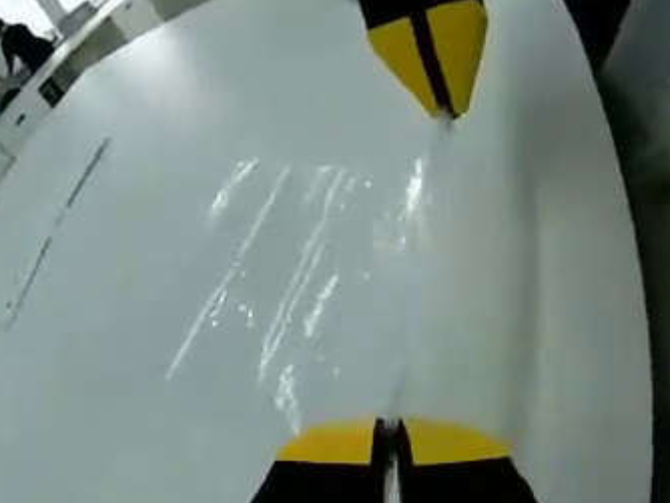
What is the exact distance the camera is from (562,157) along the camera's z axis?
0.210 m

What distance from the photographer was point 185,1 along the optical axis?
11.259 ft

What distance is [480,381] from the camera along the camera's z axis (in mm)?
170

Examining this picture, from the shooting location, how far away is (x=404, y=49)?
0.535 ft

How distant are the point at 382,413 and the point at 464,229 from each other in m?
0.103

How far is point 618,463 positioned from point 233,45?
0.600m

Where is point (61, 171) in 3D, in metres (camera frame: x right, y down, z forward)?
(-0.451, -0.120, 0.581)

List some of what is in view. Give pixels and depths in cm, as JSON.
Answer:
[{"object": "resealable bag", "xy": [313, 251], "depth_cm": 25.3}, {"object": "glossy white table", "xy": [113, 341], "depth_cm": 29.2}]

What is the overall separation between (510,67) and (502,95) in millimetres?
35

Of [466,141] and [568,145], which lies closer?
[568,145]

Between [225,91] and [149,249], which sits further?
[225,91]

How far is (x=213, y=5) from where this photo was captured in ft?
2.447

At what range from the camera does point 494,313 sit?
0.184 meters

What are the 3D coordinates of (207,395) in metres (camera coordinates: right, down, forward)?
(-0.075, 0.083, 0.228)

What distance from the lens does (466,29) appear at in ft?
0.480

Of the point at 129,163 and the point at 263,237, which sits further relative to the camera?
the point at 129,163

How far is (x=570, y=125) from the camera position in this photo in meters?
0.219

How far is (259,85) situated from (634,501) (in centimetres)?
44.4
